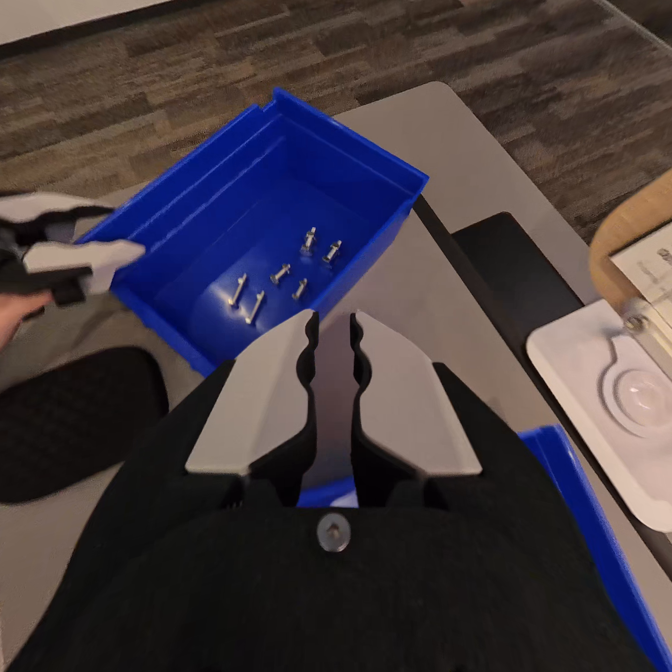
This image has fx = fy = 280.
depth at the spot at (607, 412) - 31 cm.
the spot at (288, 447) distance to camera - 7 cm.
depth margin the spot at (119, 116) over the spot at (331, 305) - 115 cm.
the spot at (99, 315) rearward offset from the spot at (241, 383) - 26 cm.
